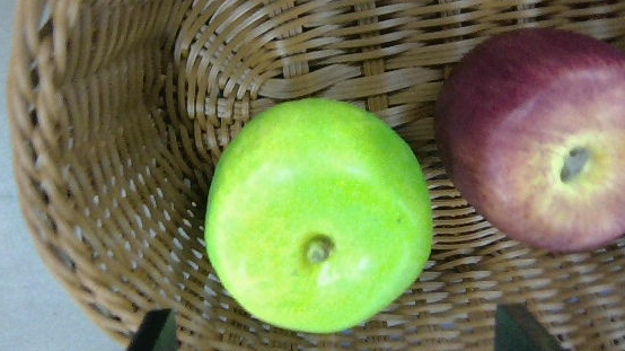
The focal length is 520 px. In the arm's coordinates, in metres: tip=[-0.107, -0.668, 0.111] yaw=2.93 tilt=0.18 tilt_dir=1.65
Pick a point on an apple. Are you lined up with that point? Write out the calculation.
Apple: at (317, 236)
Where the gripper would land: (324, 279)
Gap right in the image ≈ -0.002 m
Gap up in the image ≈ 0.016 m
Image right, in the arm's axes = (cos(yaw), sin(yaw)) = (cos(2.93), sin(2.93)) = (-0.978, 0.210)
Image up, in the arm's axes = (-sin(yaw), cos(yaw)) = (-0.210, -0.978)
Move = gap right * image right + gap up * image up = -0.002 * (-0.978, 0.210) + 0.016 * (-0.210, -0.978) = (-0.001, -0.016) m
Goal = tip + move = (-0.107, -0.668) + (-0.001, -0.016) = (-0.108, -0.684) m
Length of the move = sqrt((-0.001)^2 + (-0.016)^2) = 0.016 m
Lined up (within 0.02 m)? 0.016 < 0.02, so yes
